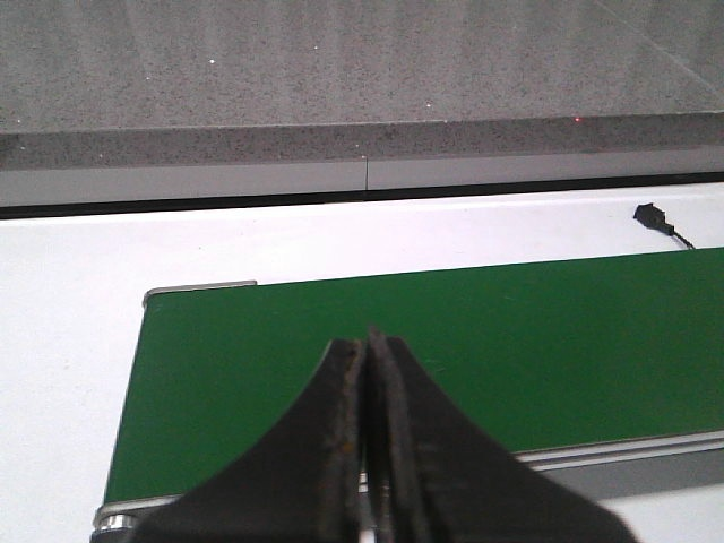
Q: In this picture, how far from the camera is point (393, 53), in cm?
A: 67 cm
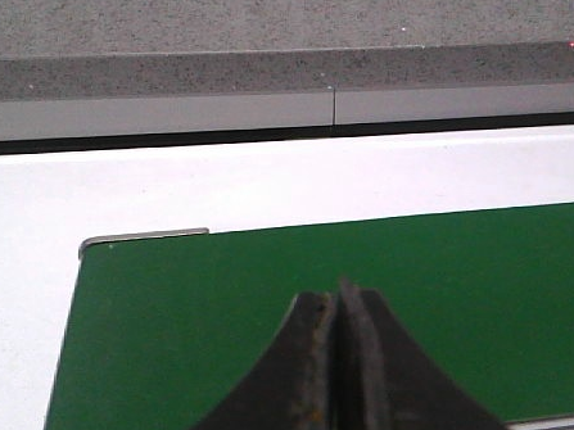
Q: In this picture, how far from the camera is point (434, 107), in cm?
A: 59 cm
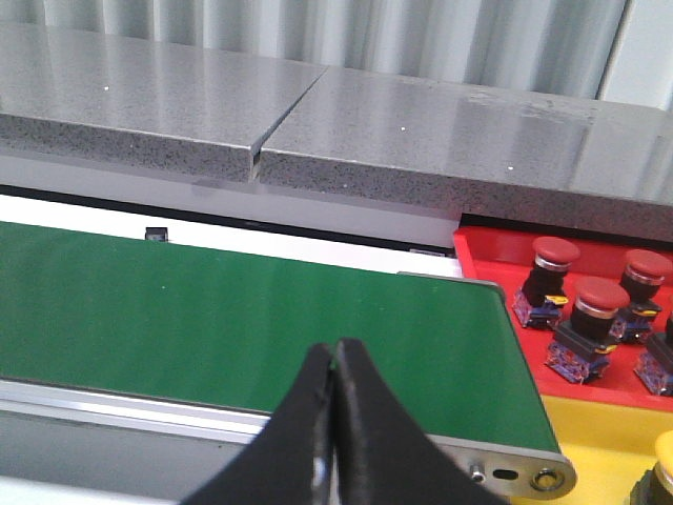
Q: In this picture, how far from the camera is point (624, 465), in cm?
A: 33 cm
